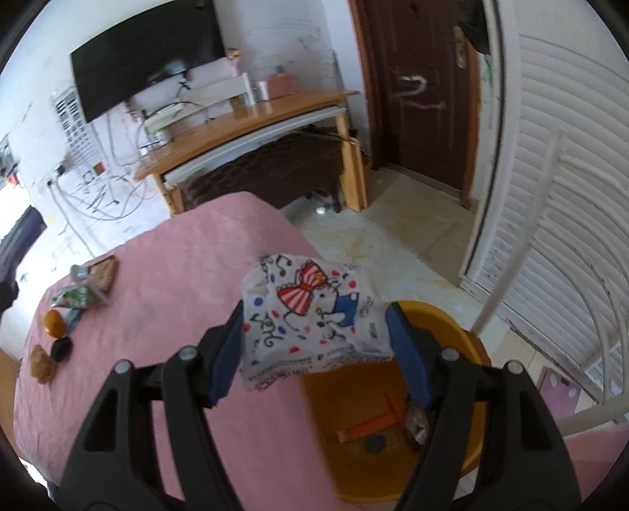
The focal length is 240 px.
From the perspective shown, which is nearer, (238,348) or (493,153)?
(238,348)

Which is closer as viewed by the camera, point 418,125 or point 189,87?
point 189,87

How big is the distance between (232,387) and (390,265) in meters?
1.089

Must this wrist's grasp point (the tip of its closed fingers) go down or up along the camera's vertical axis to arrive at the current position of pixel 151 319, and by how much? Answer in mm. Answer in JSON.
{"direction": "down", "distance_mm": 30}

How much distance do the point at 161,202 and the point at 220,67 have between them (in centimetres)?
96.7

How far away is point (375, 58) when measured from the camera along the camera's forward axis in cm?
130.1

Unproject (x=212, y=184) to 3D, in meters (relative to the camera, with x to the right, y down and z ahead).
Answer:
(-0.519, -0.306, 1.072)

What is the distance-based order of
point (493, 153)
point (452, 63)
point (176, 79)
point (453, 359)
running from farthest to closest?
point (176, 79) > point (452, 63) > point (493, 153) > point (453, 359)

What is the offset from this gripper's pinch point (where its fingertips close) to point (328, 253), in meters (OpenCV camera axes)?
(0.049, -0.004, 1.147)

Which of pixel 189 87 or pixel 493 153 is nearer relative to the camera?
pixel 493 153

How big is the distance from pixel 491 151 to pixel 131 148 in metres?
1.746

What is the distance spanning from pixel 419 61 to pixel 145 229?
209.3 centimetres

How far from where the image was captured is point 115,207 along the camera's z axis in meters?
1.143

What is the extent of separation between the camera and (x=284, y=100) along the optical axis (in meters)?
1.222

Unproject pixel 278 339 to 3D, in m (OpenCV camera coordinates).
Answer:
(-0.017, 0.038, 0.095)

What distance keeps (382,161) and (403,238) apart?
0.889 metres

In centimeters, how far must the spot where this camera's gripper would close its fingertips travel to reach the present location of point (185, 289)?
14.5

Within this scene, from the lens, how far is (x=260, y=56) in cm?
121.0

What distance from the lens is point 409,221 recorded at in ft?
4.418

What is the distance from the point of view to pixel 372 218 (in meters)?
1.424

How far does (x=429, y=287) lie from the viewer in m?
0.996

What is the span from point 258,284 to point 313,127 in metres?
1.566

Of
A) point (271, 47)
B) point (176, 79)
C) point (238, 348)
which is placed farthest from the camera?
point (271, 47)

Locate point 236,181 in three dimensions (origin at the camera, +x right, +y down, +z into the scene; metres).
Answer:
(-0.374, -0.300, 1.031)

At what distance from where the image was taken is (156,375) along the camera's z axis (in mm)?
63

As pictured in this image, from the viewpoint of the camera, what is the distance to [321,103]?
1023 millimetres

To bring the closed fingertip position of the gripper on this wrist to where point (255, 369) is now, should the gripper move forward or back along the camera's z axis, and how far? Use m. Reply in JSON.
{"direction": "back", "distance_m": 0.038}
